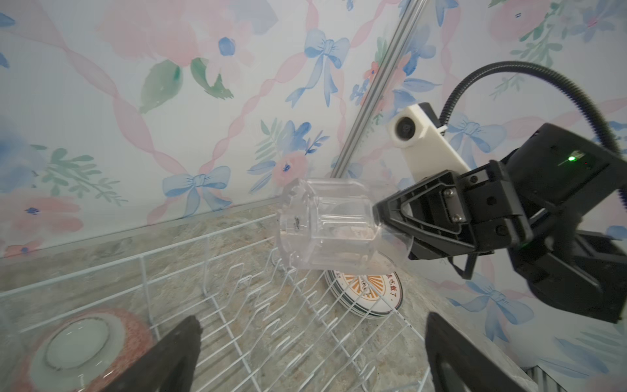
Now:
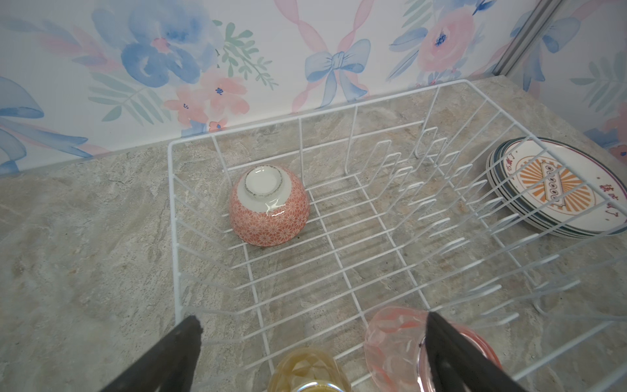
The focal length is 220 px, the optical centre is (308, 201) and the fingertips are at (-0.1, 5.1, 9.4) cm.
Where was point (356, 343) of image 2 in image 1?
out of view
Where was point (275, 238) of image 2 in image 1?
out of view
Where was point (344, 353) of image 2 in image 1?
out of view
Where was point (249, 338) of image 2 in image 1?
out of view
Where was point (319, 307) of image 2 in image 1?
out of view
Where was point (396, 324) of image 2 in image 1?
out of view
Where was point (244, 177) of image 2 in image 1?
[46, 345]
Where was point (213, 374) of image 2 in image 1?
out of view
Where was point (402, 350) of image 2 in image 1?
out of view
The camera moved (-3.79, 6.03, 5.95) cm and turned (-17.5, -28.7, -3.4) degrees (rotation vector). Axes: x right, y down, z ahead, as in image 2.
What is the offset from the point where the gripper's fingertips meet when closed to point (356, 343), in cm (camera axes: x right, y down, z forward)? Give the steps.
Match in image 1: out of view, so can't triangulate
Depth ≈ 26.0 cm
Right of the camera ≈ 5.7 cm
Down from the camera ≈ 15.8 cm
Offset = (right, down, depth) - fingertips = (5.7, 15.8, 26.0) - (-0.1, 5.1, 9.4) = (5.8, 10.7, 16.6) cm
If I closed now, would that point be between the fingertips? no
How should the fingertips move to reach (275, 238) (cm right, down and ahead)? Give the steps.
Match in image 1: out of view, so can't triangulate
Depth ≈ 28.2 cm
Right of the camera ≈ -4.2 cm
Down from the camera ≈ 4.5 cm
Offset = (right, down, depth) - fingertips = (-4.2, 4.5, 28.2) - (-0.1, 5.1, 9.4) = (-4.1, -0.6, 18.8) cm
If I closed now, would that point be between the fingertips? no
